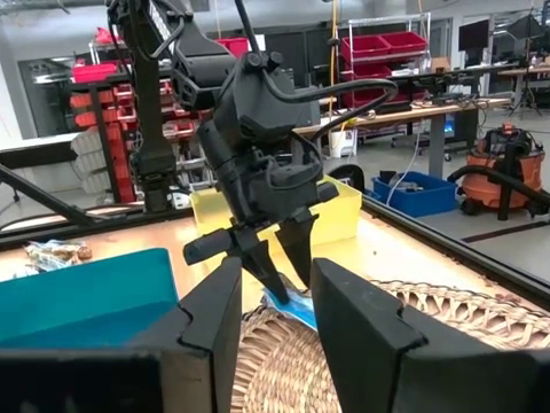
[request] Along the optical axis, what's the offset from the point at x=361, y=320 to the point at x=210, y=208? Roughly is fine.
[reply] 23 in
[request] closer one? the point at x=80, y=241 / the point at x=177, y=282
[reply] The point at x=177, y=282
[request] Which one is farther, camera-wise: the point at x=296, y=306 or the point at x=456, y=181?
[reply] The point at x=456, y=181
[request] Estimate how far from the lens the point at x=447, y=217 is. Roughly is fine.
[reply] 109 in
